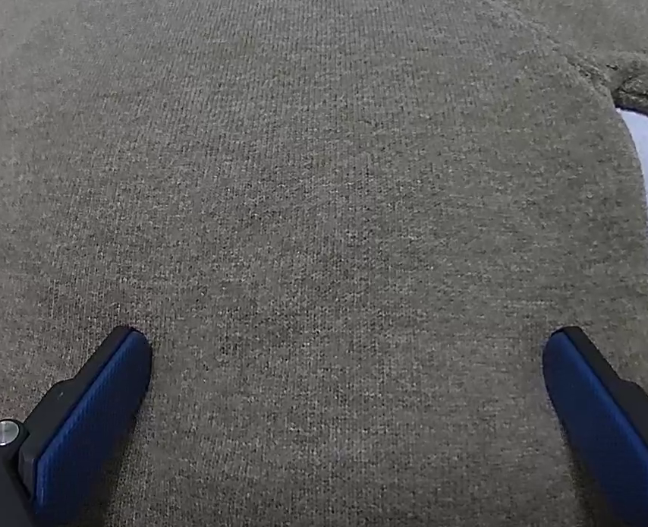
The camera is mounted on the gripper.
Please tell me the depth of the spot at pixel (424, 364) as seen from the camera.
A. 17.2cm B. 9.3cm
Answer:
B
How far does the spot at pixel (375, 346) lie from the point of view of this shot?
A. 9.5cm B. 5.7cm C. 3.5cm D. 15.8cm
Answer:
A
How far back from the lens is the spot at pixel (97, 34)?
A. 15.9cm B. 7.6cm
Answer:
A
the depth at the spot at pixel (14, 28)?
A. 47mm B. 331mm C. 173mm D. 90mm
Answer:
C
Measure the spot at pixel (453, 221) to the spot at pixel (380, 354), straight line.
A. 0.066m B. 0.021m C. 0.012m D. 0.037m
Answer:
D
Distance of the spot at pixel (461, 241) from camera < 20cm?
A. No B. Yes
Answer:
B
